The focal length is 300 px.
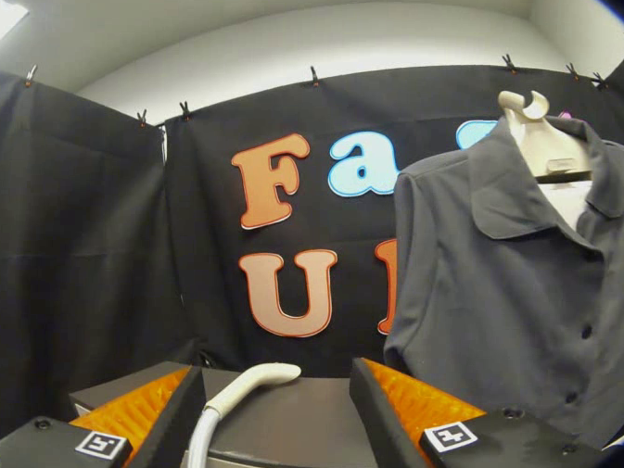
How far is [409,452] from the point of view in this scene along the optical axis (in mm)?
65

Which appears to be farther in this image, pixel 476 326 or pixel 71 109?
pixel 71 109

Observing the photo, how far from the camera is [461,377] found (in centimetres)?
21.5

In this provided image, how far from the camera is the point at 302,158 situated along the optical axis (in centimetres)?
97.2

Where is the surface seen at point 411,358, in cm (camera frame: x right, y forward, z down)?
(9.0, 23.5, 12.2)

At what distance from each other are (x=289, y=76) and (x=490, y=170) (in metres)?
1.07

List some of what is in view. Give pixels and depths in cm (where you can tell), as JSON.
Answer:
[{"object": "pale hanger form", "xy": [541, 140]}, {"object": "grey buttoned shirt", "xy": [528, 288], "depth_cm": 22.8}, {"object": "grey cabinet", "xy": [278, 455], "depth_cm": 26.9}]

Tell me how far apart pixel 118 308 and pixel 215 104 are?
96.8 cm

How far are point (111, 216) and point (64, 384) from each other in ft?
1.99

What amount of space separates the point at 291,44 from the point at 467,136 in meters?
1.47

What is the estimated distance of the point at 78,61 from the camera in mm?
1586

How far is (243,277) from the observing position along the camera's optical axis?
0.98 m

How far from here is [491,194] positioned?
264 mm

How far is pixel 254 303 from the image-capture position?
95.0 cm

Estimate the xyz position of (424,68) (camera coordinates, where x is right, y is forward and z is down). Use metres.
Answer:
(0.437, 0.913, -0.703)

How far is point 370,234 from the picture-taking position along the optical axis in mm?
898

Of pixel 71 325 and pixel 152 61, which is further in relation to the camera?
pixel 152 61
